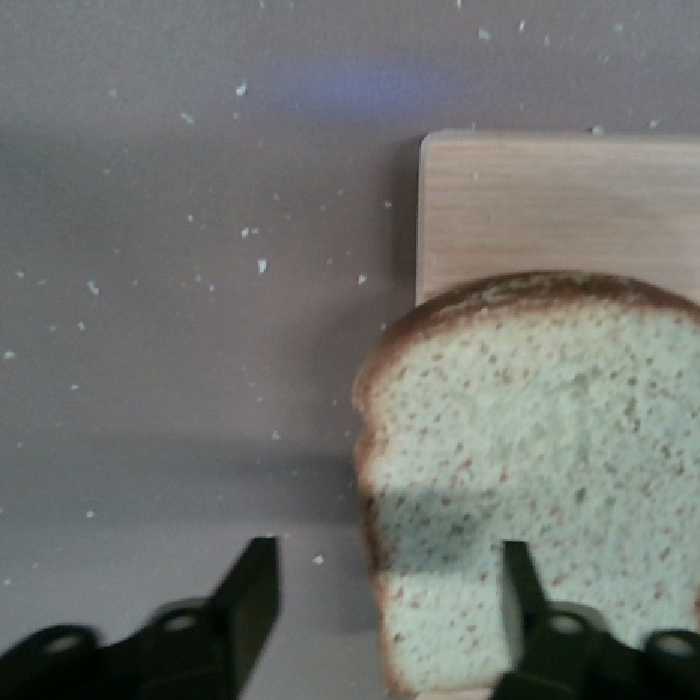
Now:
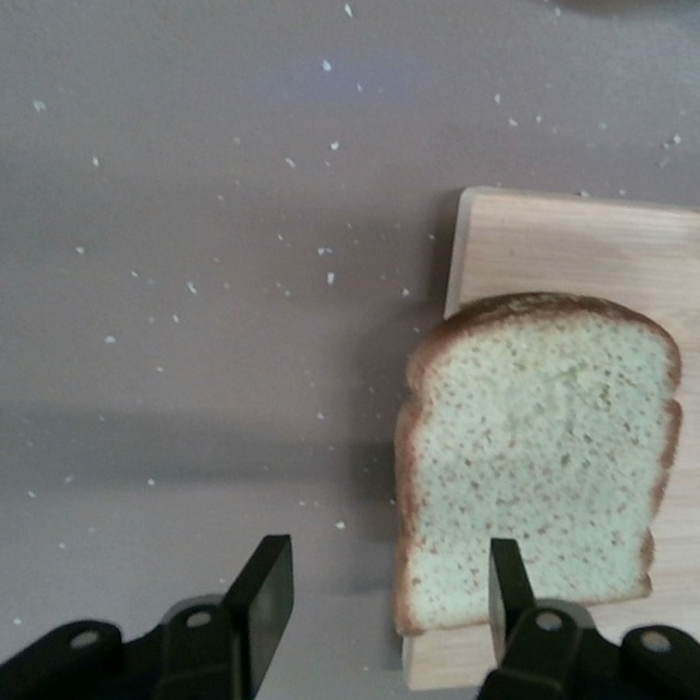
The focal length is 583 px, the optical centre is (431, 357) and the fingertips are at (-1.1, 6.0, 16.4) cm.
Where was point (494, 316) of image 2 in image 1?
[460, 310]
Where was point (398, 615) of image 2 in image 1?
[383, 675]
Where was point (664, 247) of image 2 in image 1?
out of view
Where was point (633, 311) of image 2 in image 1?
[669, 293]
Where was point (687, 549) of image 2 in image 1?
out of view
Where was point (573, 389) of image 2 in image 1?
[584, 404]
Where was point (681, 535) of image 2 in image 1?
out of view
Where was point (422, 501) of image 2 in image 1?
[392, 549]
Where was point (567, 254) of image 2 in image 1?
[570, 217]
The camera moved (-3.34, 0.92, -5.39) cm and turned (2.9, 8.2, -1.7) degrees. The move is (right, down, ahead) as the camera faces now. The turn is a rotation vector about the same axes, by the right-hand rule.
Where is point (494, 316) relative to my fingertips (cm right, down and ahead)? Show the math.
In image 1: (460, 310)
Lens distortion: small
Corrected for the turn = (460, 310) rotated by (-2.9, -8.2, 1.7) degrees = (377, 339)
Shift in x = 377 − 494 = -117 px
Pixels from centre = 377 − 431 = -54 px
Depth = (focal length × move right − pixels from centre × move ahead) / shift = (583 × (-3.34) − (-54) × (-5.39)) / (-117) = (-1947.22 − 291.06) / (-117) = -2238.28 / (-117) = 19.1 cm
Right of the camera = (x − centre x) × depth / focal length = (494 − 431) × 19.1 / 583 = 2.1 cm
Down from the camera = (y − centre y) × depth / focal length = (316 − 357) × 19.1 / 583 = -1.3 cm
Offset = (right, down, depth) − fingertips = (2.1, -1.3, 19.1) − (-1.1, 6.0, 16.4) = (3.2, -7.3, 2.7) cm
Would the fingertips close on that exact spot? no
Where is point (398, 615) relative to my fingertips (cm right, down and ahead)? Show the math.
In image 1: (383, 675)
Lens distortion: small
Corrected for the turn = (383, 675) rotated by (-2.9, -8.2, 1.7) degrees = (284, 720)
Shift in x = 284 − 398 = -114 px
Pixels from centre = 284 − 431 = -147 px
Depth = (focal length × move right − pixels from centre × move ahead) / shift = (583 × (-3.34) − (-147) × (-5.39)) / (-114) = (-1947.22 − 792.33) / (-114) = -2739.55 / (-114) = 24.0 cm
Right of the camera = (x − centre x) × depth / focal length = (398 − 431) × 24.0 / 583 = -1.4 cm
Down from the camera = (y − centre y) × depth / focal length = (615 − 357) × 24.0 / 583 = 10.6 cm
Offset = (right, down, depth) − fingertips = (-1.4, 10.6, 24.0) − (-1.1, 6.0, 16.4) = (-0.3, 4.6, 7.6) cm
Would the fingertips close on that exact spot? no
